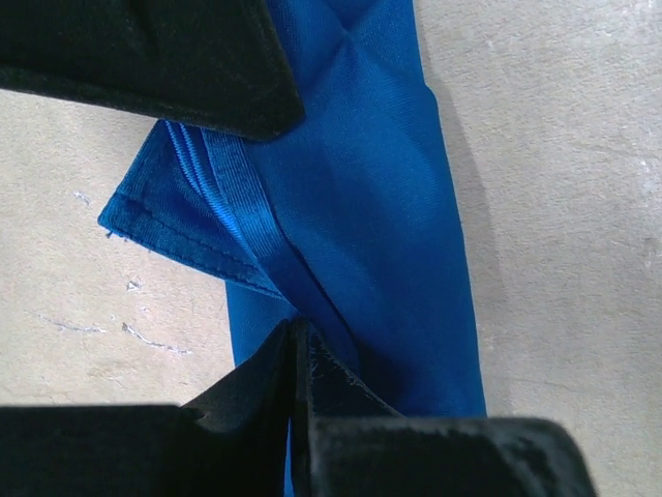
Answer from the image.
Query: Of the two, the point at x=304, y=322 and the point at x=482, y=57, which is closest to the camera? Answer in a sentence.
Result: The point at x=482, y=57 sits closer.
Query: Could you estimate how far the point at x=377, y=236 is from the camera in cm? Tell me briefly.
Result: 12.3 cm from the camera.
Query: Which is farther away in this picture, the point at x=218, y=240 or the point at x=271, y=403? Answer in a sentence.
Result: The point at x=218, y=240 is deeper.
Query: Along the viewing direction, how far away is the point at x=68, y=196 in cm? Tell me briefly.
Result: 16.3 cm or so.
